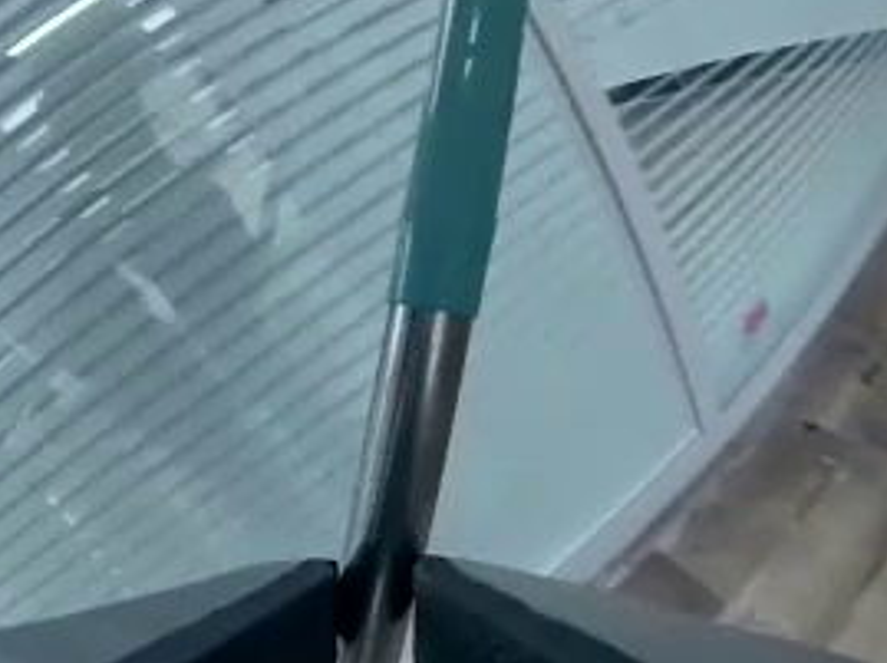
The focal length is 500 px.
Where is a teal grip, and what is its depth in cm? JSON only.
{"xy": [456, 192], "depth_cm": 9.9}
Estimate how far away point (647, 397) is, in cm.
47.5
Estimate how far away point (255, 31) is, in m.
0.32
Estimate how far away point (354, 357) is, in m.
0.38
